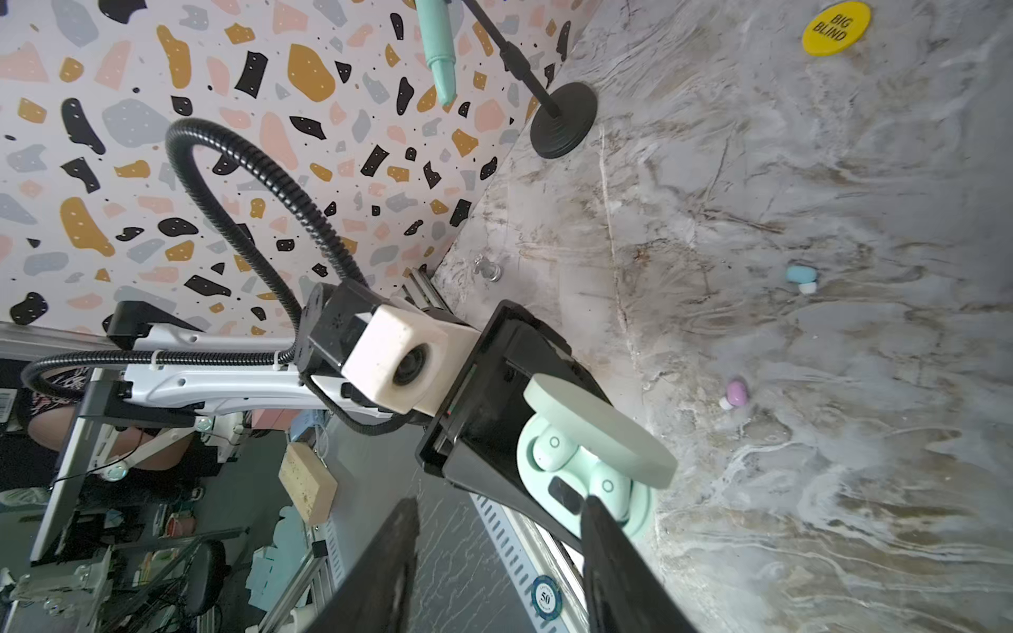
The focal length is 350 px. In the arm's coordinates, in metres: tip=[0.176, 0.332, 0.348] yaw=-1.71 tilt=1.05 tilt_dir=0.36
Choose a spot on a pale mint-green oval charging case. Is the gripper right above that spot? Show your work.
Pale mint-green oval charging case: pixel (613, 440)
Spot straight below the gripper: (726, 482)
Error right in the picture ≈ 0.019 m, after correcting for the viewing angle (in raw pixels, the point is left of the landing spot)
Error up in the picture ≈ 0.019 m
Picture right, in the arm's axes = (cos(yaw), sin(yaw)) = (cos(-1.71), sin(-1.71)) = (-0.139, -0.990)
Picture up, in the arm's axes = (-sin(yaw), cos(yaw)) = (0.990, -0.139)
Move = error right · picture right + error up · picture up = 0.019 · (-0.139, -0.990) + 0.019 · (0.990, -0.139) = (0.016, -0.021) m
Goal = tip + move = (0.176, 0.332) + (0.016, -0.021) = (0.192, 0.311) m
Distance to move = √(0.016² + (-0.021)²) = 0.026 m
Lined up (within 0.02 m)? 0.026 ≥ 0.02, so no
